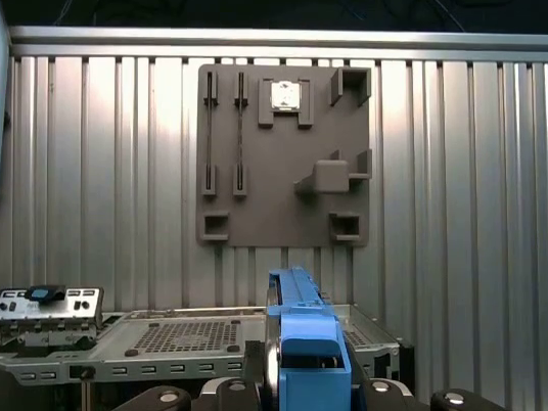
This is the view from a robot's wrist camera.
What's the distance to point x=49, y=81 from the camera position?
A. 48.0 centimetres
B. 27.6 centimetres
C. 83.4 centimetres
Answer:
A. 48.0 centimetres
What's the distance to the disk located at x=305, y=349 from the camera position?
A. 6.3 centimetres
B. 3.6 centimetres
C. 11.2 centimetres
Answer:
C. 11.2 centimetres
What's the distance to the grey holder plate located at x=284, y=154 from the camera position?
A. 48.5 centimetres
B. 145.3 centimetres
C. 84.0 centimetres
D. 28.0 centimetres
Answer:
A. 48.5 centimetres
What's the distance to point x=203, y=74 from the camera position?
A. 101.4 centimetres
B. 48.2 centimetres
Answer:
B. 48.2 centimetres
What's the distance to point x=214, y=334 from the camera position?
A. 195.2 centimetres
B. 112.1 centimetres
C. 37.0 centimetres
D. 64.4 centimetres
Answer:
C. 37.0 centimetres
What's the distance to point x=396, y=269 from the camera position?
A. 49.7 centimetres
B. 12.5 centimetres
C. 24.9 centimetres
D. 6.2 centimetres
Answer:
A. 49.7 centimetres
